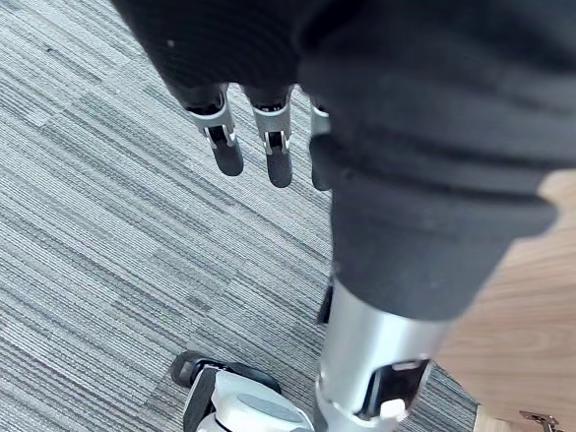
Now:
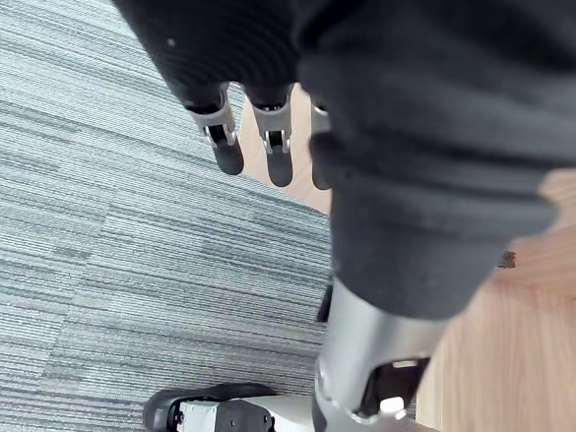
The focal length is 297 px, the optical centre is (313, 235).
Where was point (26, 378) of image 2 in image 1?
[132, 403]
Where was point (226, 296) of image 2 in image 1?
[301, 381]
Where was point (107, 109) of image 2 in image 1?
[257, 193]
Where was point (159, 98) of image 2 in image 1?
[295, 192]
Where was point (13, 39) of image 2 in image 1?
hidden
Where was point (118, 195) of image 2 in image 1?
[245, 264]
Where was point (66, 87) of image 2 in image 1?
hidden
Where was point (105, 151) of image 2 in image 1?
[246, 225]
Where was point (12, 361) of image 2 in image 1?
[127, 384]
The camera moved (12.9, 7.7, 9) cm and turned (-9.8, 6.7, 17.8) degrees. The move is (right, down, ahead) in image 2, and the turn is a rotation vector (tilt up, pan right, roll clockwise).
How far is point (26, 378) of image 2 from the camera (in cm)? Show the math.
Match in image 1: (132, 403)
Lens distortion: small
Corrected for the turn = (132, 403) rotated by (9.8, -6.7, -17.8) degrees = (154, 400)
Parallax in x = 154 - 26 = 128 px
Pixels from centre = 154 - 313 = -159 px
Depth = (focal length · move right - pixels from centre · move ahead) / parallax = (297 · 12.9 - (-159) · 9) / 128 = (3831.3 - (-1431)) / 128 = 5262.3 / 128 = 41.1 cm
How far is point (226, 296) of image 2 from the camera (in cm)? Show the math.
Match in image 1: (301, 381)
Lens distortion: small
Corrected for the turn = (301, 381) rotated by (9.8, -6.7, -17.8) degrees = (303, 325)
Parallax in x = 303 - 226 = 77 px
Pixels from centre = 303 - 313 = -10 px
Depth = (focal length · move right - pixels from centre · move ahead) / parallax = (297 · 12.9 - (-10) · 9) / 77 = (3831.3 - (-90)) / 77 = 3921.3 / 77 = 50.9 cm
